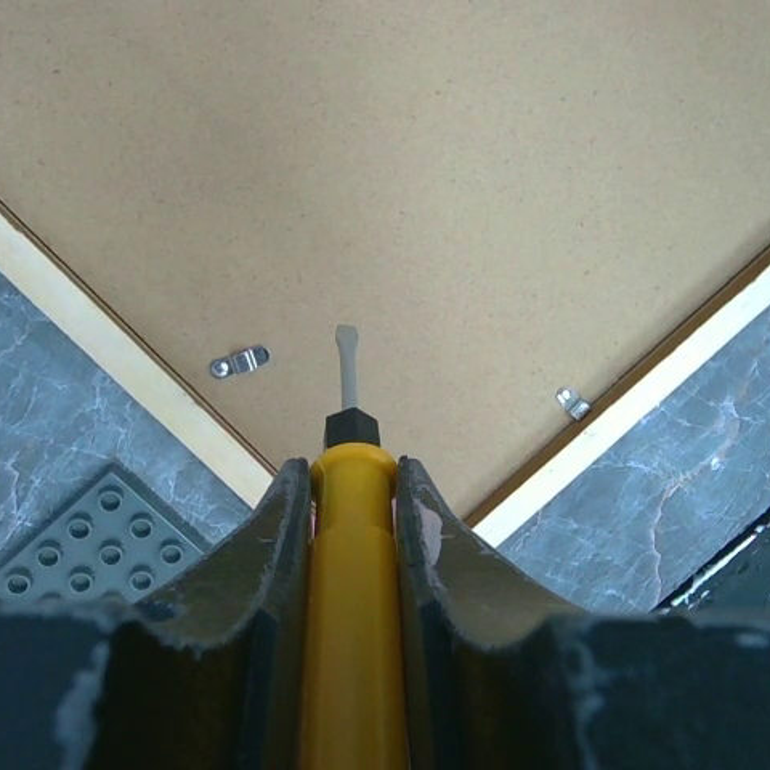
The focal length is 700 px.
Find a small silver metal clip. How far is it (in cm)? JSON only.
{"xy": [246, 360], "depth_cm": 25.8}
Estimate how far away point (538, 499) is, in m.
0.29
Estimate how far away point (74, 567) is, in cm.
26.7
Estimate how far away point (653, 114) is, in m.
0.27
